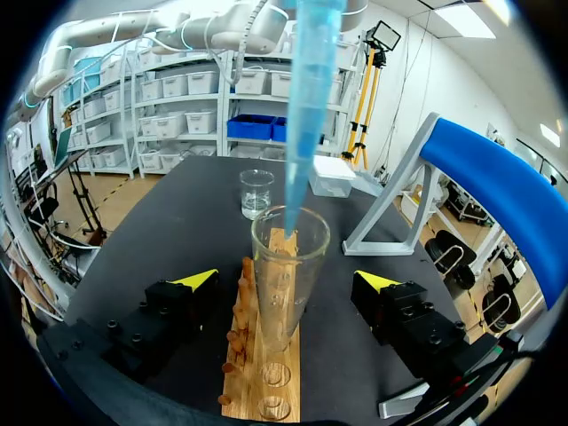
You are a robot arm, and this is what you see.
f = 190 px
- how far away is pixel 442,211 from the camera in this shot
Give it in cm. Answer in JSON.
- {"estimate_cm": 217.0}
- Estimate the real-world distance between pixel 177,212 and pixel 237,130. Give it in cm. Answer in JSON.
- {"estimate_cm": 143.3}
- How far away from the viewer does pixel 177,212 sit, in cm? Answer in JSON.
- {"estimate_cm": 35.2}
- Pixel 193,355 — depth, in cm? Answer in JSON.
- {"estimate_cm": 14.6}
- Please tell me the depth of pixel 237,130 as seen from the camera. Give it in cm. Answer in JSON.
- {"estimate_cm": 157.4}
- Check: pixel 221,79 nearer than 87 cm to camera? Answer in JSON.
- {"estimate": false}
